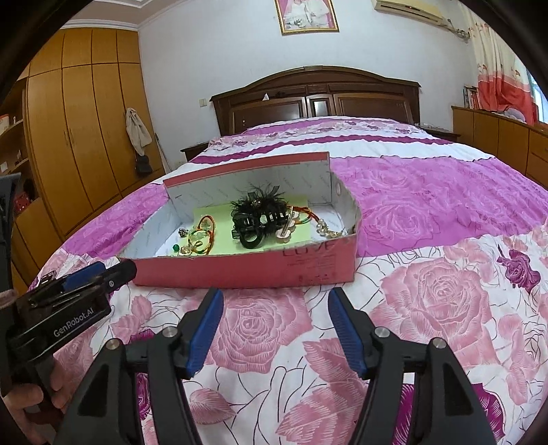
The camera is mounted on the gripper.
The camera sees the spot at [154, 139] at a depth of 78.5 in.
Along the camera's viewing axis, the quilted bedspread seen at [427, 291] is 5.7 in out.
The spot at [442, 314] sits 4.7 in from the camera.
